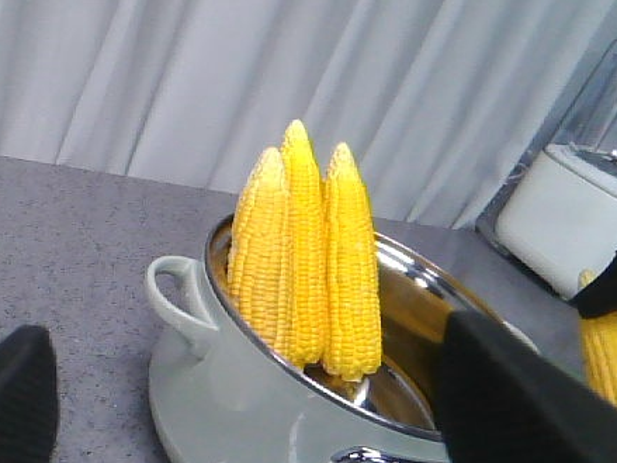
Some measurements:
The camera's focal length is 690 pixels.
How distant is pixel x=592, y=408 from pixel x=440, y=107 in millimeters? 900 mm
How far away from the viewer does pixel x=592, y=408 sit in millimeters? 92 mm
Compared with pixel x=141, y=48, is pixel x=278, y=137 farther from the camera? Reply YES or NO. YES
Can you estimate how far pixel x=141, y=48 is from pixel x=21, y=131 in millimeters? 159 mm
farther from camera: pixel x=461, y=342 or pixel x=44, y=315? pixel x=44, y=315
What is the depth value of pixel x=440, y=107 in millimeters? 960 mm
